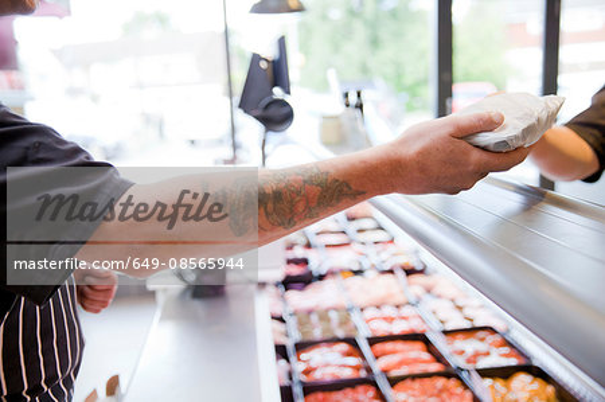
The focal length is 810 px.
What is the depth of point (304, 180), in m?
1.036
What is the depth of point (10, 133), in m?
0.931
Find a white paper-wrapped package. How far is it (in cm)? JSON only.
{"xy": [515, 120], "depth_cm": 100.4}
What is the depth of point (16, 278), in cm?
91.5
